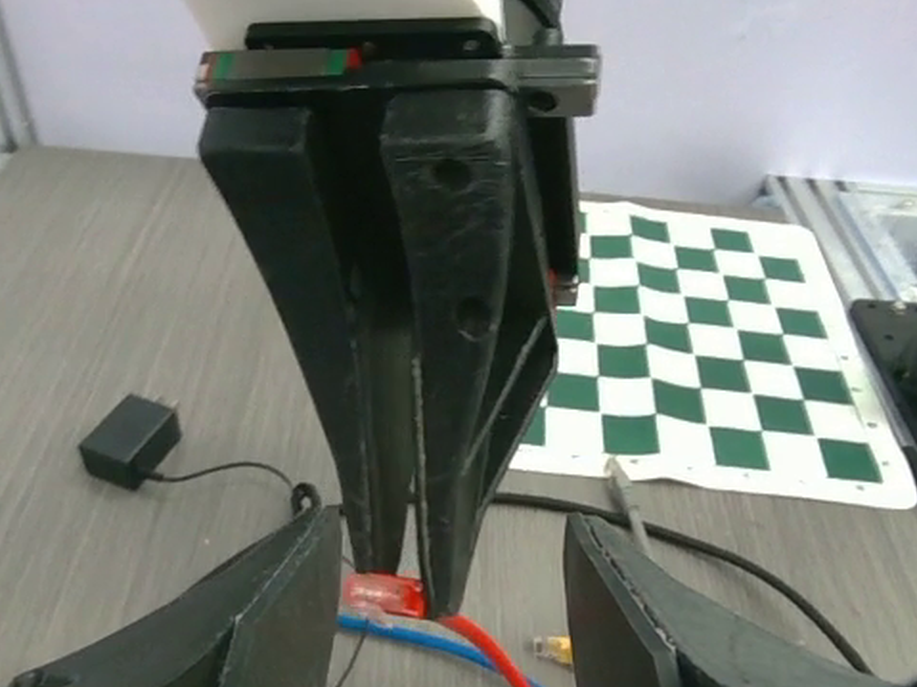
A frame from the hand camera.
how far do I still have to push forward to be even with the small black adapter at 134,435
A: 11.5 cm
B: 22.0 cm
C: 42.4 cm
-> B
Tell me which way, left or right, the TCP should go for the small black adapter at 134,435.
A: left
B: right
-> A
